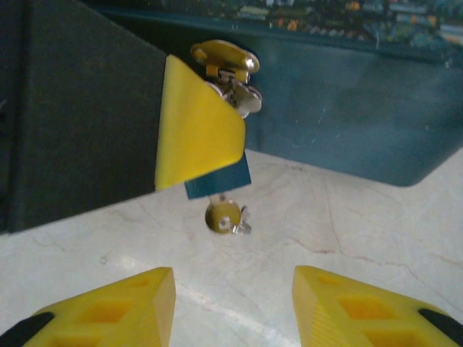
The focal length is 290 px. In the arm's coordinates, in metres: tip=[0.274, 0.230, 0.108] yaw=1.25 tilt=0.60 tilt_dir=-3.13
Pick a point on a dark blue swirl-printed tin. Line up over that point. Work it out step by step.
Dark blue swirl-printed tin: pixel (347, 108)
Where the gripper would land: (264, 241)
Offset right in the picture ≈ 0.040 m
Offset up in the picture ≈ 0.058 m
Picture right, in the arm's axes = (cos(yaw), sin(yaw)) = (cos(1.25), sin(1.25)) = (0.315, 0.949)
Picture up, in the arm's axes = (-sin(yaw), cos(yaw)) = (-0.949, 0.315)
Move = offset right * picture right + offset up * picture up = 0.040 * (0.315, 0.949) + 0.058 * (-0.949, 0.315) = (-0.042, 0.056) m
Goal = tip + move = (0.274, 0.230) + (-0.042, 0.056) = (0.232, 0.286) m
Distance to move = sqrt((-0.042)^2 + 0.056^2) = 0.070 m
Lined up before moving (within 0.02 m)? 0.070 >= 0.02, so no
